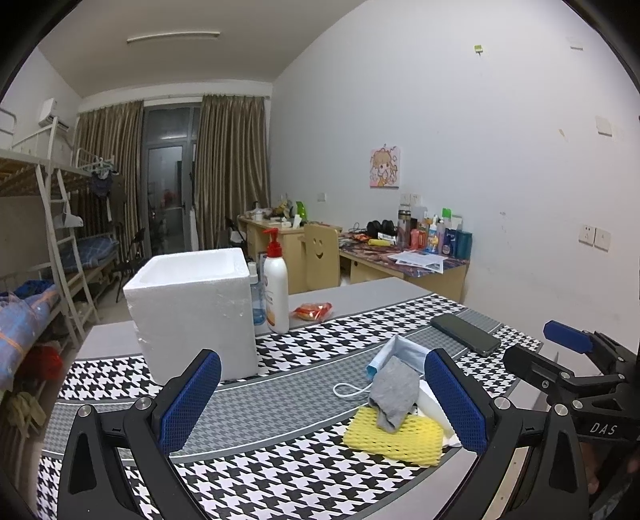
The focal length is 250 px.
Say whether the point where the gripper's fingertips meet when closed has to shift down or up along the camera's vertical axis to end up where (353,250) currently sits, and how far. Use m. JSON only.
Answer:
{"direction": "up", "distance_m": 0.178}

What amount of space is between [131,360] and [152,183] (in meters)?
3.82

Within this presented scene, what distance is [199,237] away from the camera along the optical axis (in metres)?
3.42

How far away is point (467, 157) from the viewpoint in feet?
3.46

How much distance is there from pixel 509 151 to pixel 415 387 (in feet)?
4.11

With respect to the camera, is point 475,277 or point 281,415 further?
point 475,277

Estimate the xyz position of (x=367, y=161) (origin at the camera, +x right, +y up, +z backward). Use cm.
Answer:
(35.6, 91.7, -175.5)

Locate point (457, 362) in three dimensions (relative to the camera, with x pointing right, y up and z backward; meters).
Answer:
(0.239, -0.148, -0.369)

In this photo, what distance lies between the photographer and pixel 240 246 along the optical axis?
310.1 cm

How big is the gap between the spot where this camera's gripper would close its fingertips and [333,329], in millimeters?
366

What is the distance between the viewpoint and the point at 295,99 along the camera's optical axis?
2603 mm

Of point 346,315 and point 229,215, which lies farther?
point 229,215

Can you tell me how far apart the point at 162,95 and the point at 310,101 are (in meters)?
2.39

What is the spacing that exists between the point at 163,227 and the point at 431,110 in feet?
12.48

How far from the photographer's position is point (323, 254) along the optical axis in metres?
1.37

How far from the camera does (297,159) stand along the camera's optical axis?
2.77 metres

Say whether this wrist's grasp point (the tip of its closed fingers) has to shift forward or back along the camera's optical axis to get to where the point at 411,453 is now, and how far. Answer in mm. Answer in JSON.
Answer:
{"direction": "forward", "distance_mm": 71}

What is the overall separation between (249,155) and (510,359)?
13.337 ft

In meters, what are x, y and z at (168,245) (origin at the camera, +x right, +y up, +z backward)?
(-2.449, 0.521, -3.357)

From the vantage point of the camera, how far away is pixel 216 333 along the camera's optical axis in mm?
297

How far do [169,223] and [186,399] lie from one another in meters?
4.07

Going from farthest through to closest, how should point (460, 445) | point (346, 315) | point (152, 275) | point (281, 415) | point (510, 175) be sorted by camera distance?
1. point (510, 175)
2. point (346, 315)
3. point (152, 275)
4. point (281, 415)
5. point (460, 445)

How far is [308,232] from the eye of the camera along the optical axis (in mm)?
1466

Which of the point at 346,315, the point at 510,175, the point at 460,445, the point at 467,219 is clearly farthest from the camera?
the point at 467,219

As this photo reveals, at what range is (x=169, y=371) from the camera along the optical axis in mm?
286

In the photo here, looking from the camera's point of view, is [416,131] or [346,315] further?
[416,131]

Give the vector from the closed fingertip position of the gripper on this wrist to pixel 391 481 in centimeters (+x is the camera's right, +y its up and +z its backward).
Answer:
(7.1, -17.2, -5.0)
